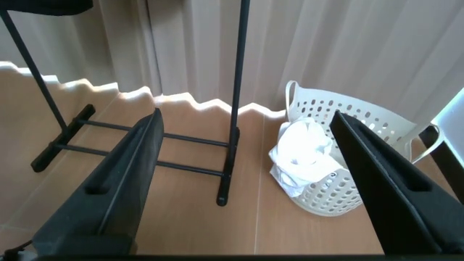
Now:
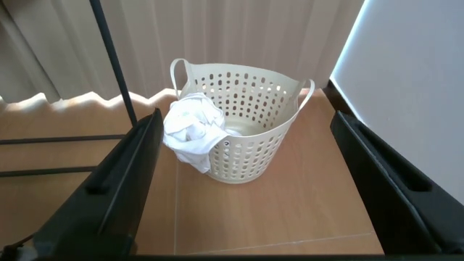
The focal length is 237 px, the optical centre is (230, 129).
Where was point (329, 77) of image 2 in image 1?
[431, 122]
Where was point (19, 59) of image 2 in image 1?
[141, 57]
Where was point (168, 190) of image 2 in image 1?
[250, 204]
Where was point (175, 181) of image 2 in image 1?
[257, 196]
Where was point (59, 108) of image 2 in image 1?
[158, 102]
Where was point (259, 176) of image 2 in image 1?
[344, 213]
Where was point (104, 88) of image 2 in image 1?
[201, 92]
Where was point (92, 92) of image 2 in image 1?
[187, 93]
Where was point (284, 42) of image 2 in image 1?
[390, 78]
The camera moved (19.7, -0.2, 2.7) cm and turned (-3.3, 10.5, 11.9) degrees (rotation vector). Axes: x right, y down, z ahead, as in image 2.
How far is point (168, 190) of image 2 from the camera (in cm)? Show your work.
In image 1: (250, 204)
Lens distortion: small
With the camera's turn undone = (250, 204) rotated by (3.3, -10.5, -11.9) degrees = (220, 188)
Shift in x = 220 - 168 = 52 px
Pixels from centre = 220 - 230 = -10 px
Depth = (focal length · move right - pixels from centre · move ahead) / shift = (237 · 19.7 - (-10) · 2.7) / 52 = (4668.9 - (-27)) / 52 = 4695.9 / 52 = 90.3 cm
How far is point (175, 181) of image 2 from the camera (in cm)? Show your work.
In image 1: (257, 196)
Lens distortion: small
With the camera's turn undone = (257, 196) rotated by (3.3, -10.5, -11.9) degrees = (225, 179)
Shift in x = 225 - 175 = 50 px
Pixels from centre = 225 - 230 = -5 px
Depth = (focal length · move right - pixels from centre · move ahead) / shift = (237 · 19.7 - (-5) · 2.7) / 50 = (4668.9 - (-13.5)) / 50 = 4682.4 / 50 = 93.6 cm
